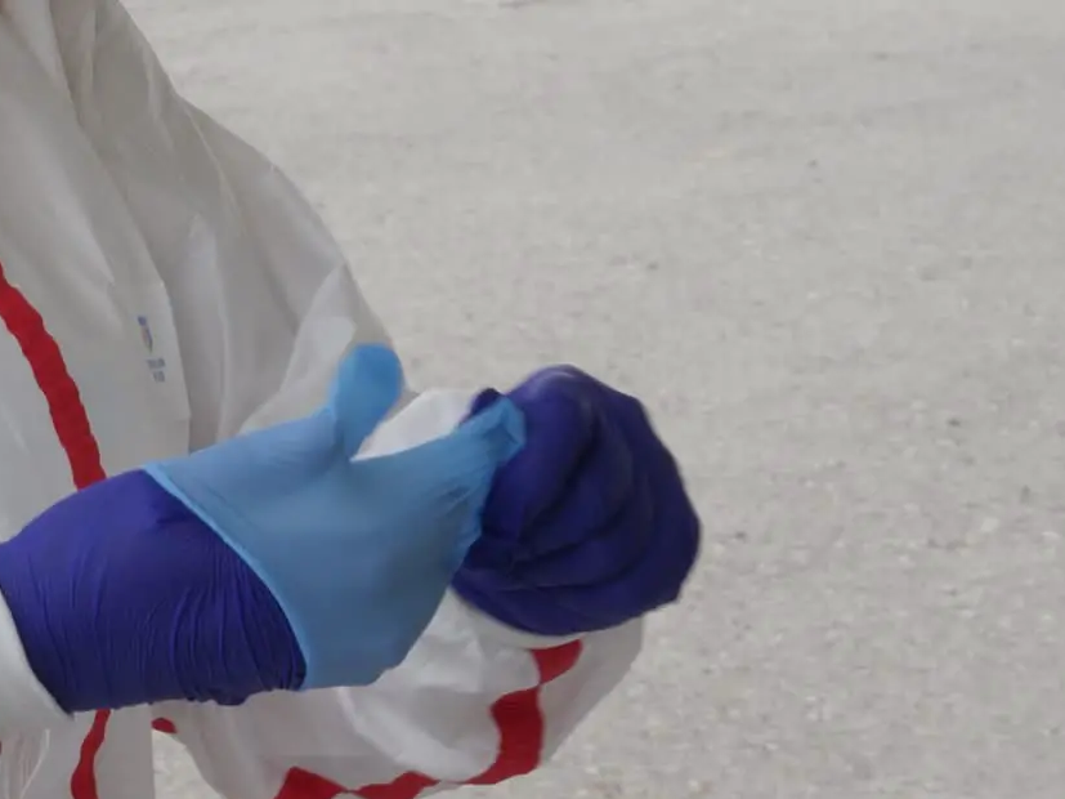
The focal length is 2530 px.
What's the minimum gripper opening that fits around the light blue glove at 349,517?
11.1 cm
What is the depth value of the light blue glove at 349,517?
107.3 cm
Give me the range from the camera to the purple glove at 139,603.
103.7 cm
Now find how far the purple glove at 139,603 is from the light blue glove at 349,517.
9.9 cm
